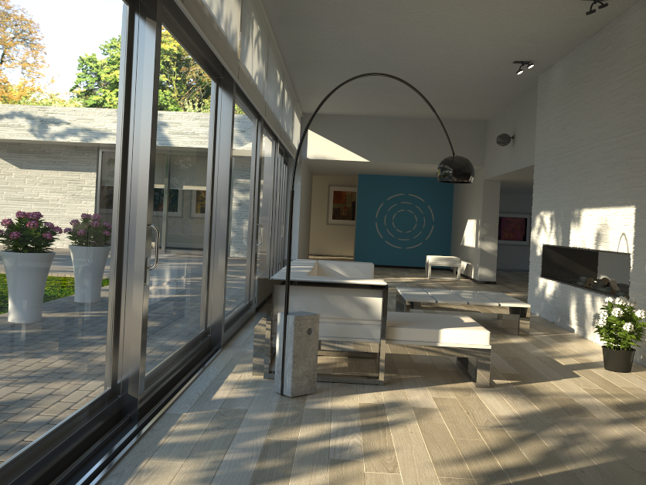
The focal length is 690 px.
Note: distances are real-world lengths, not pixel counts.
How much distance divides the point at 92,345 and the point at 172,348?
119 cm

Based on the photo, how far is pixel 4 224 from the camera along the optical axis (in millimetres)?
2253

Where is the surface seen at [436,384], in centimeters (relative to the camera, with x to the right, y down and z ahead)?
(75, 93, 454)

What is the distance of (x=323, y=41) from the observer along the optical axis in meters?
7.63

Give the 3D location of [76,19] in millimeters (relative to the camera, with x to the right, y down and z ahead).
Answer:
(-997, -901, 2744)

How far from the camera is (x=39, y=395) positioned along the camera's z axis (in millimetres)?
2605

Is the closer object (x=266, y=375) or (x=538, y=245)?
(x=266, y=375)

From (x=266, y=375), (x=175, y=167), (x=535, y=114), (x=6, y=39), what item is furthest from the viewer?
(x=535, y=114)

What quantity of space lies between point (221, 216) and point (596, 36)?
4263 millimetres

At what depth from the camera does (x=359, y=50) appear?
26.2 feet

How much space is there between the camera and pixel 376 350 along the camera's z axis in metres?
4.49

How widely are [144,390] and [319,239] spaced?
16733mm

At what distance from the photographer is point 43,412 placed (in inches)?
105

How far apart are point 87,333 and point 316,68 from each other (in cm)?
661

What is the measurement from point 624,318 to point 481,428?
2229mm

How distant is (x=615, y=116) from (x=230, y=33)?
12.0 ft

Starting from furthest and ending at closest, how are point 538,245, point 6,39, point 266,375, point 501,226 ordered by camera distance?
point 501,226, point 538,245, point 266,375, point 6,39

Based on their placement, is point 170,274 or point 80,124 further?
point 170,274

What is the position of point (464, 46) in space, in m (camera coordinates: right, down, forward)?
(1.57, -2.18, 7.55)

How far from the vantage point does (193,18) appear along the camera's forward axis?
3655 millimetres

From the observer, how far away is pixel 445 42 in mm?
7428

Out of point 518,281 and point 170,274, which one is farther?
point 518,281

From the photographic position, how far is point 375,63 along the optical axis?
8597mm
